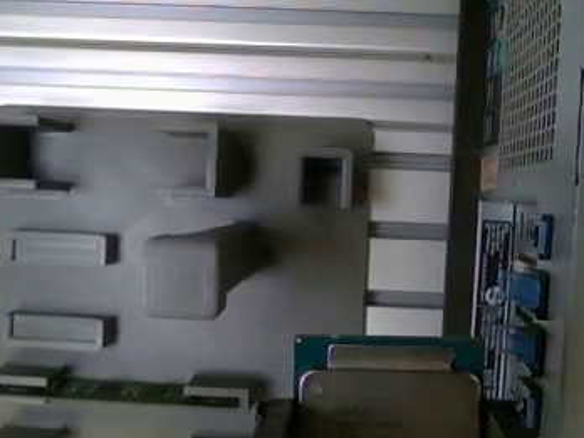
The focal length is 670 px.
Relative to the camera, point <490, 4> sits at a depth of 33.9 centimeters.
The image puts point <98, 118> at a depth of 38.4 centimeters.
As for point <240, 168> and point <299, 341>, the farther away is point <240, 168>.
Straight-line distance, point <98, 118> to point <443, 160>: 19.7 centimeters.
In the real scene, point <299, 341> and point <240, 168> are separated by 22.5 centimeters, point to point.
